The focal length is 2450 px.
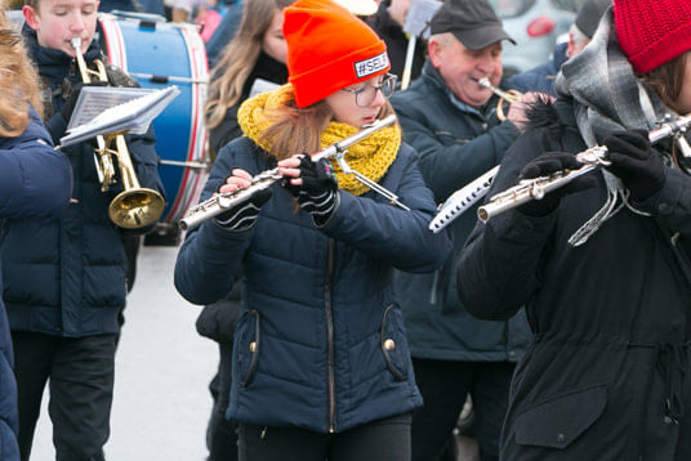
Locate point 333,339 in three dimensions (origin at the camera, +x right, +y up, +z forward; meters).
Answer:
(-0.03, -0.28, 6.35)

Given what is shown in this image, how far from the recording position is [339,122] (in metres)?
6.64

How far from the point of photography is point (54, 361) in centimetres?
814

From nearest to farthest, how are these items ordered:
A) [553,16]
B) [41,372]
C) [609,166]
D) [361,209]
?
[609,166] < [361,209] < [41,372] < [553,16]

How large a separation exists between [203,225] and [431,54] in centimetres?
250

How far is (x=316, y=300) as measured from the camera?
6.39 metres

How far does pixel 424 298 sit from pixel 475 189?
83.9 inches

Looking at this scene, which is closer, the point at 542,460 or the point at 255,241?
the point at 542,460

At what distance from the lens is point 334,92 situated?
6.60 metres

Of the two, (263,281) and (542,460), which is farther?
(263,281)

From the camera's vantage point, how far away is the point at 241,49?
30.0ft

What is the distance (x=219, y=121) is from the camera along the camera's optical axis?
8903 millimetres

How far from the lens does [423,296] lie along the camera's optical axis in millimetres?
8181

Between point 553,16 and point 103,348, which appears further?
point 553,16

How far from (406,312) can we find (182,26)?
3624 millimetres

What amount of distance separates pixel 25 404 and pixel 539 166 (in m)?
3.61

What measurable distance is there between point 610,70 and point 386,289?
1.60 metres

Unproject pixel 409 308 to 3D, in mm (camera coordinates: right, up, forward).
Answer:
(213, -260, 8168)

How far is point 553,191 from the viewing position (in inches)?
191

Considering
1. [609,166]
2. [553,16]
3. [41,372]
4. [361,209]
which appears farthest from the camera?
[553,16]

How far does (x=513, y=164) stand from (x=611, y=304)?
45 cm

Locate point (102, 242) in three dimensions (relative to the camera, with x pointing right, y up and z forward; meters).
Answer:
(-0.81, -0.04, 8.11)

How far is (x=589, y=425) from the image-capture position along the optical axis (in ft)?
16.4
